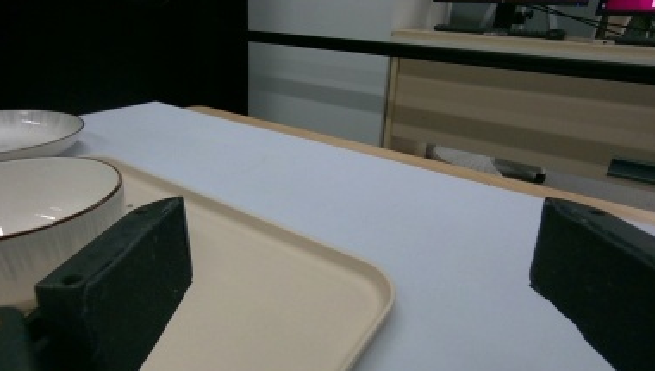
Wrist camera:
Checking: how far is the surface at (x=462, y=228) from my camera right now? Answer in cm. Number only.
32.8
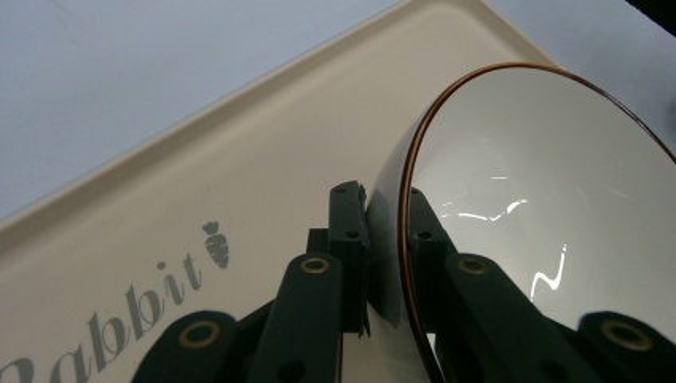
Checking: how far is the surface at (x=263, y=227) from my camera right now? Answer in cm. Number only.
15.0
